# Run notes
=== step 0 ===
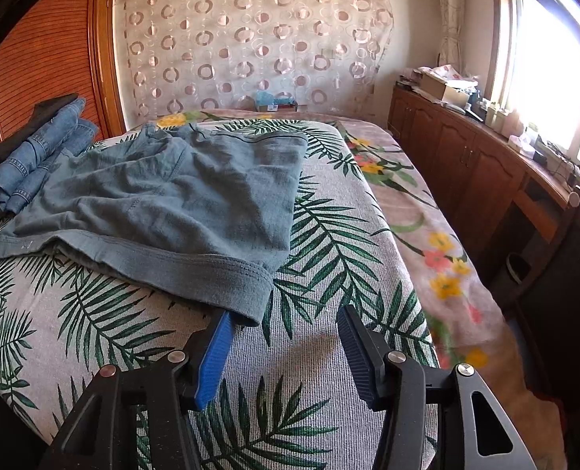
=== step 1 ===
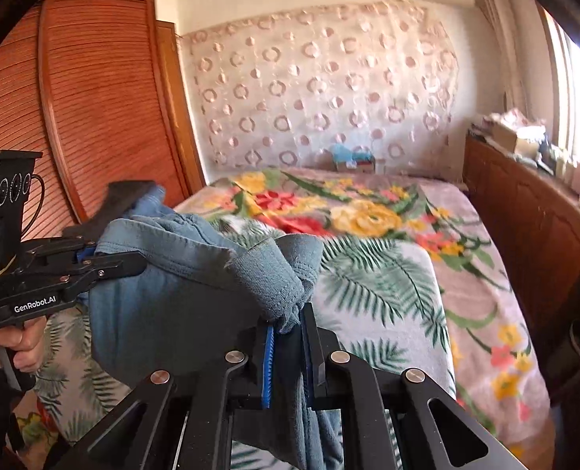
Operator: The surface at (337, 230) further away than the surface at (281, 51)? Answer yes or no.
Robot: no
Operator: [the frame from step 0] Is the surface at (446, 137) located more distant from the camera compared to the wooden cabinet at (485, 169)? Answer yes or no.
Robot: yes
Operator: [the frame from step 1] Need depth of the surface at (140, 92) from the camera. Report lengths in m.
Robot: 0.87 m
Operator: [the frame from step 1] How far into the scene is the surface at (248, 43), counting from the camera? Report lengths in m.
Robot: 1.53 m
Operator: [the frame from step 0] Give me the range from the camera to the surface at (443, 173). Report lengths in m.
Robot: 1.28 m
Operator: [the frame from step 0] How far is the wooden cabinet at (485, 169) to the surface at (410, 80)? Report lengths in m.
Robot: 1.16 m
